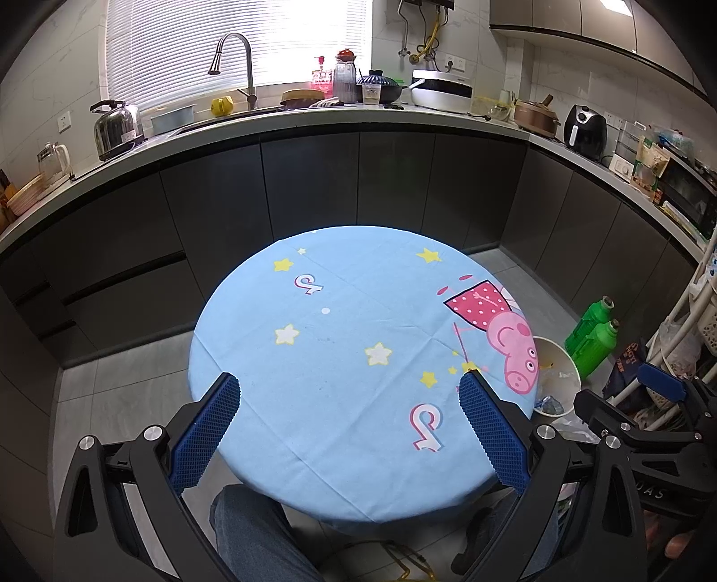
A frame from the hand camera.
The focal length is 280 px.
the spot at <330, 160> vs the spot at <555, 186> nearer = The spot at <330, 160>.
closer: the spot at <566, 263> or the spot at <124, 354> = The spot at <124, 354>.
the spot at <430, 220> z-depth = 1.23 m.
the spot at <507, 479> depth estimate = 0.06 m.
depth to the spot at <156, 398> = 0.85 m.
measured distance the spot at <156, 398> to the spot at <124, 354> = 0.36 m.
